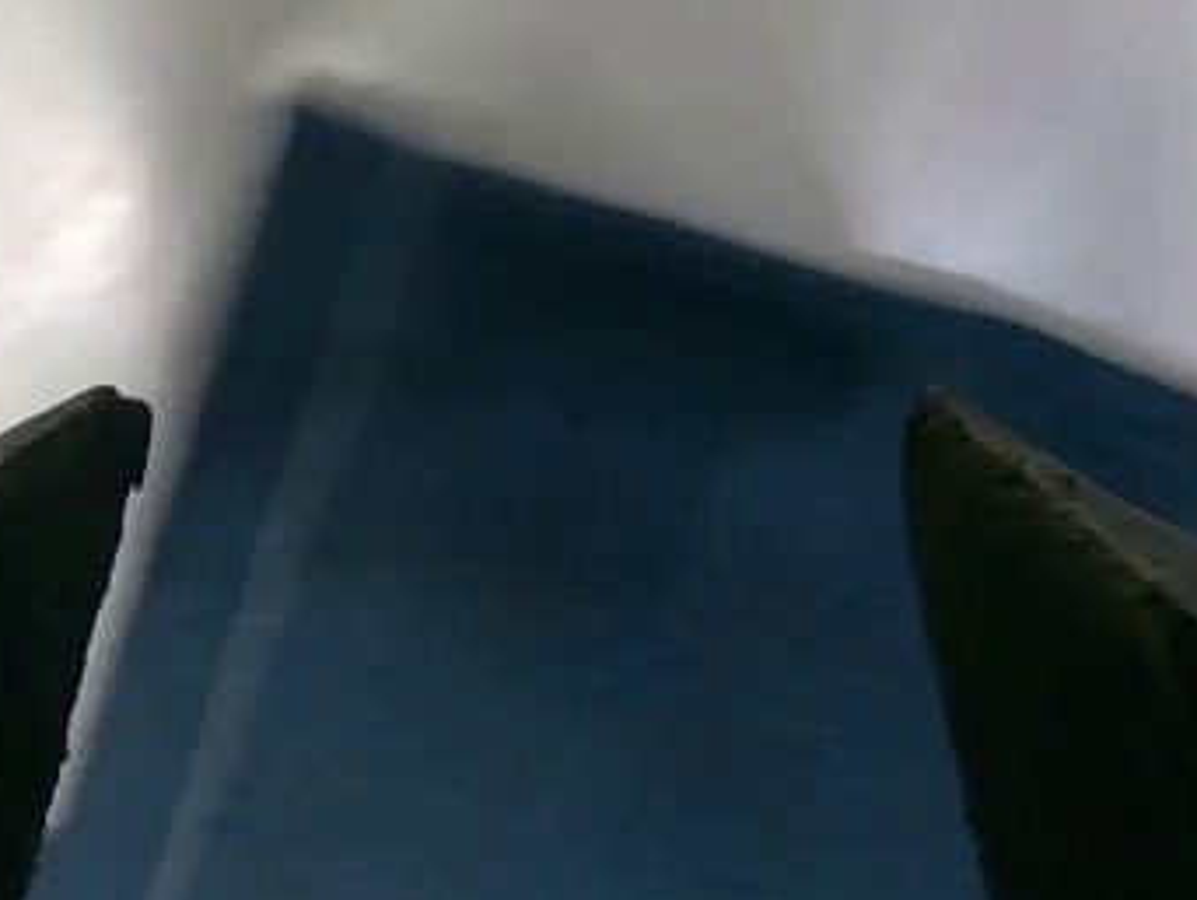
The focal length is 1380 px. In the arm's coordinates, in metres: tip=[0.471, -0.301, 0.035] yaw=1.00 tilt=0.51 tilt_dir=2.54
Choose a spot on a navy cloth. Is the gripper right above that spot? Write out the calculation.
Navy cloth: at (519, 754)
Going straight down, the gripper lands at: (511, 348)
Gap right in the image ≈ 0.001 m
Gap up in the image ≈ -0.064 m
Image right, in the arm's axes = (cos(yaw), sin(yaw)) = (cos(1.00), sin(1.00)) = (0.540, 0.841)
Image up, in the arm's axes = (-sin(yaw), cos(yaw)) = (-0.841, 0.540)
Move = gap right * image right + gap up * image up = 0.001 * (0.540, 0.841) + (-0.064) * (-0.841, 0.540) = (0.054, -0.034) m
Goal = tip + move = (0.471, -0.301) + (0.054, -0.034) = (0.525, -0.335) m
Distance to move = sqrt(0.054^2 + (-0.034)^2) = 0.064 m
Lined up (within 0.02 m)? 0.064 >= 0.02, so no
